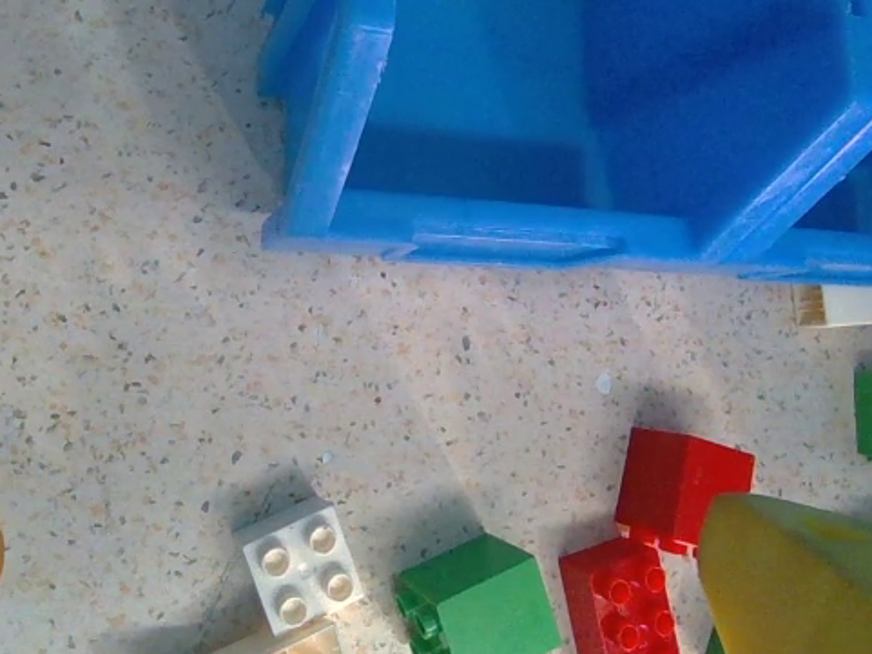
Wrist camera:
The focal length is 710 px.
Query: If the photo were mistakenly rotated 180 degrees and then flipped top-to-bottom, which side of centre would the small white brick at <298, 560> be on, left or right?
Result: right
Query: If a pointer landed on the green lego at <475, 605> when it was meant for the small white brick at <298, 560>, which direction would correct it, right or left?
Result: left
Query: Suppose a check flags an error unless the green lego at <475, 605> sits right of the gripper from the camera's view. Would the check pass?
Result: yes
